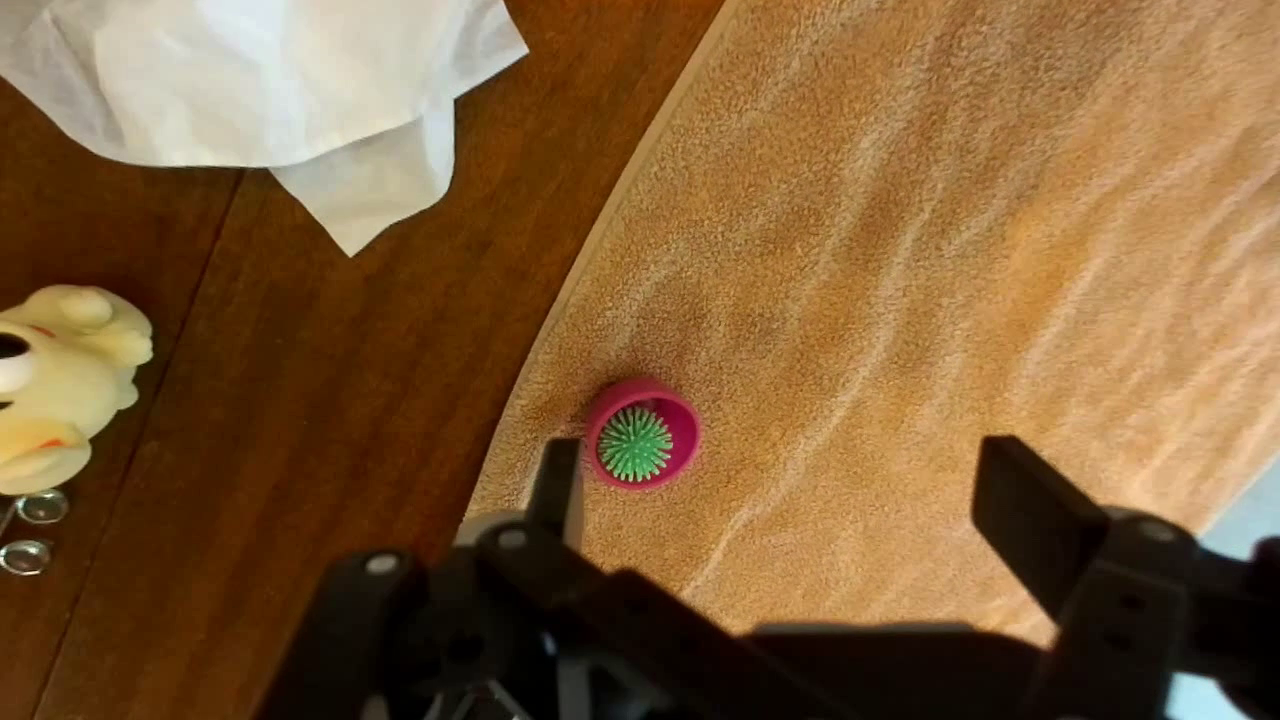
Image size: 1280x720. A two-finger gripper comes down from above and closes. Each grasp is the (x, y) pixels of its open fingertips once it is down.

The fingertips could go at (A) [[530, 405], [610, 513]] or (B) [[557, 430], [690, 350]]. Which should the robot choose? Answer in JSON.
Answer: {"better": "B", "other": "slips"}

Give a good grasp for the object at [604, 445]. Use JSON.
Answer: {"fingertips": [[568, 454], [705, 389]]}

